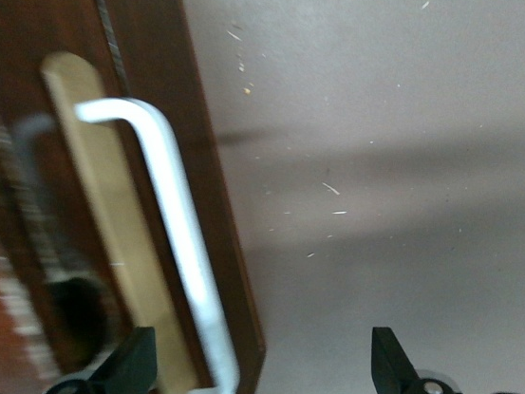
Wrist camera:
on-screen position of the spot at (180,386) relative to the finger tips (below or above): below
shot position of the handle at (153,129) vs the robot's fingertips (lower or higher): higher
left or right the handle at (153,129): left
